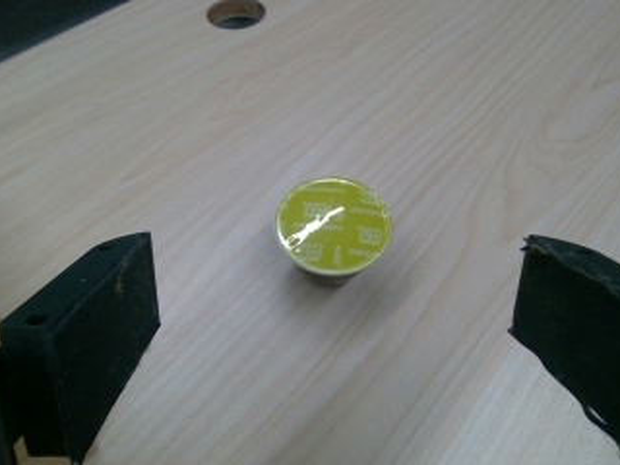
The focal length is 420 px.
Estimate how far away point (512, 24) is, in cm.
33.8
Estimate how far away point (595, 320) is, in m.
0.07
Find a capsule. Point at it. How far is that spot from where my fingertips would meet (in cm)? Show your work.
Where the fingertips would meet: pixel (334, 260), depth ≈ 11.4 cm
Capsule: pixel (334, 229), depth ≈ 18.7 cm
Ahead = object depth - fingertip depth = 18.7 - 11.4 = 7.3 cm
Right of the fingertips ≈ 0.6 cm
Down from the fingertips ≈ -0.9 cm
Straight-line distance = √(ahead² + right² + down²) = √(7.3² + 0.6² + (-0.9)²) = 7.4 cm
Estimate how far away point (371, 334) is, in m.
0.20
